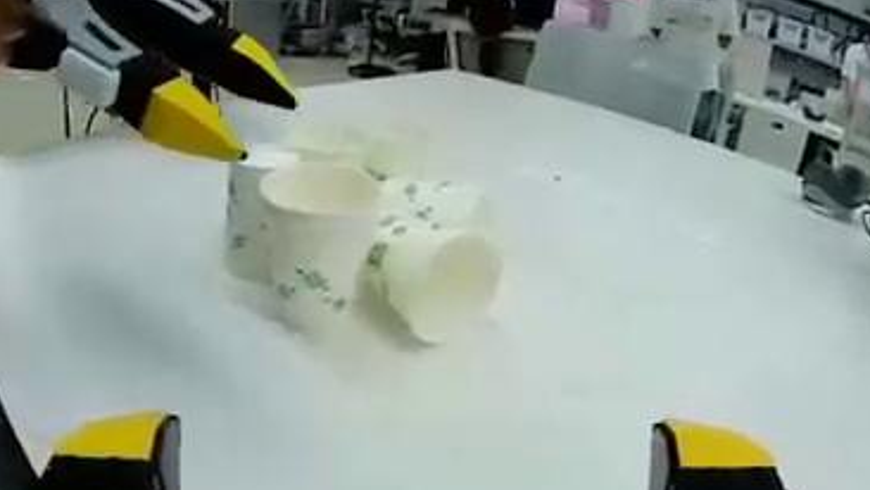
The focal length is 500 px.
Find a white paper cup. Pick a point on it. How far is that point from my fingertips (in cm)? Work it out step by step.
Where the fingertips would meet: pixel (452, 388), depth ≈ 12.8 cm
White paper cup: pixel (438, 274), depth ≈ 29.8 cm
Forward = object depth − fingertip depth = 29.8 − 12.8 = 17.0 cm
Right of the fingertips ≈ 0.5 cm
Down from the fingertips ≈ -0.1 cm
Total distance = √(forward² + right² + down²) = √(17.0² + 0.5² + (-0.1)²) = 17.0 cm
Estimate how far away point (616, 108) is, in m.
1.123
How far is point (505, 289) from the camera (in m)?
0.378
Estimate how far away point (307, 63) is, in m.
4.898
